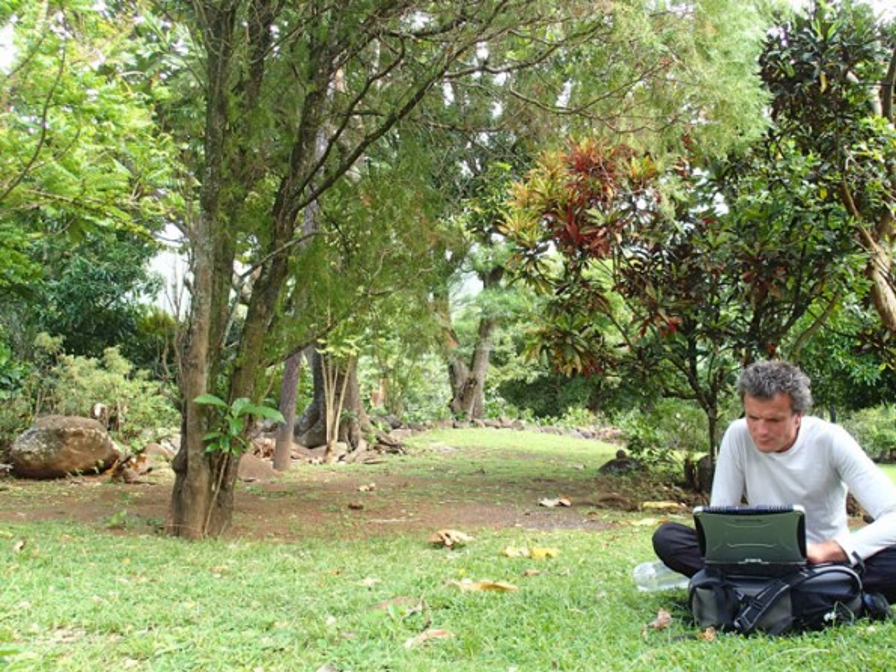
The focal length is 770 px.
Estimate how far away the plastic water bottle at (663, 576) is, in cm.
371.3
